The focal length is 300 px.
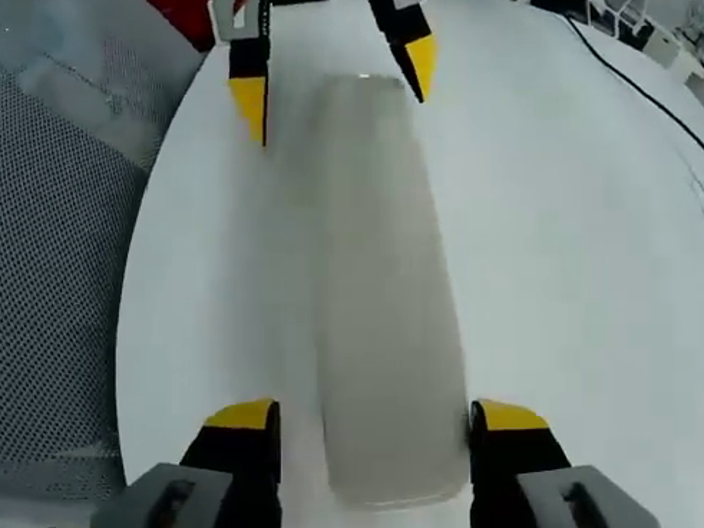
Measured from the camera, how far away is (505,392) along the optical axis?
127 mm

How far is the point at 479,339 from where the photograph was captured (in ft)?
0.455

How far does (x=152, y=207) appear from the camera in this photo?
181 mm

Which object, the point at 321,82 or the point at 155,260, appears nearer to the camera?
the point at 155,260

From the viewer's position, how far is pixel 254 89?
0.465 ft

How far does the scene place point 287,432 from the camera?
126 millimetres

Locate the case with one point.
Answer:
(380, 293)

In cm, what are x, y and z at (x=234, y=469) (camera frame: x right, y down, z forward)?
(-3.1, 5.3, 6.1)

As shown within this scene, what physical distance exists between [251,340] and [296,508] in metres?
0.089

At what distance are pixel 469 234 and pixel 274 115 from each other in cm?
16.5

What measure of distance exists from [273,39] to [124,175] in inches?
8.60

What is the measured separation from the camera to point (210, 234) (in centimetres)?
16.9

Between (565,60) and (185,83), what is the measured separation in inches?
18.39

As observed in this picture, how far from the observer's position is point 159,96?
229mm

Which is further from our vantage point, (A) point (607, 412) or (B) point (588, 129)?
(B) point (588, 129)

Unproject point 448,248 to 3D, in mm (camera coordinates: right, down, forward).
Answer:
(52, -8, 158)

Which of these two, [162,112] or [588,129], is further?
[162,112]

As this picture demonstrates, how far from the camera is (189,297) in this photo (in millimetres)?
154
